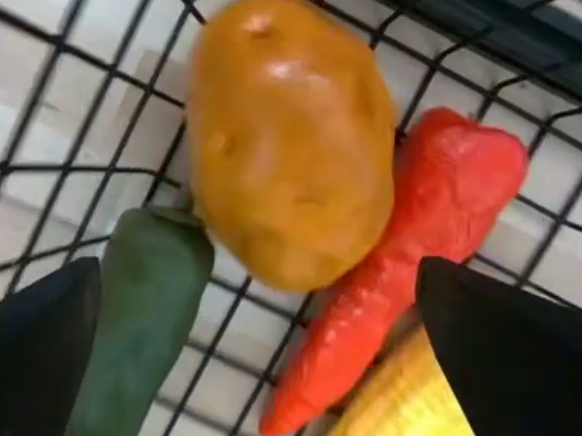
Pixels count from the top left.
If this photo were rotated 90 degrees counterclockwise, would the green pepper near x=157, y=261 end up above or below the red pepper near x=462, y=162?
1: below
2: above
1
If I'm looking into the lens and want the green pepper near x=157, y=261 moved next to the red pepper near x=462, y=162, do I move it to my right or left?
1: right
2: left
2
